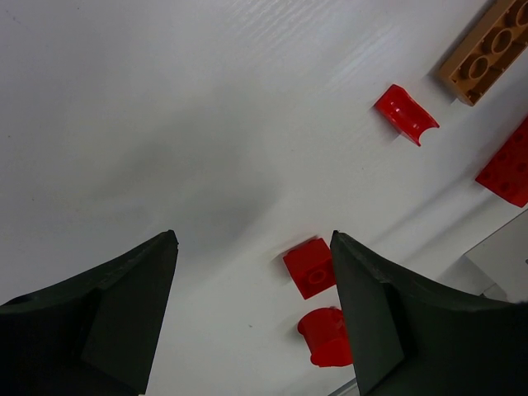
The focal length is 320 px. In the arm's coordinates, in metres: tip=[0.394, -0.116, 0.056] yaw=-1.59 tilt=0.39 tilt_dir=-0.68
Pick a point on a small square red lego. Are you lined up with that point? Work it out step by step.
Small square red lego: pixel (308, 263)
Where the gripper would land: (234, 187)
Offset right in the image ≈ 0.044 m
Offset up in the image ≈ -0.057 m
Image right, in the arm's axes = (cos(yaw), sin(yaw)) = (cos(-1.59), sin(-1.59)) = (-0.019, -1.000)
Image up, in the arm's axes = (-sin(yaw), cos(yaw)) = (1.000, -0.019)
Move = offset right × image right + offset up × image up = 0.044 × (-0.019, -1.000) + (-0.057) × (1.000, -0.019) = (-0.058, -0.043) m
Target = tip + move = (0.394, -0.116) + (-0.058, -0.043) = (0.336, -0.159) m
Distance to move = √((-0.058)² + (-0.043)²) = 0.072 m
Lined up (within 0.02 m)? 0.072 ≥ 0.02, so no
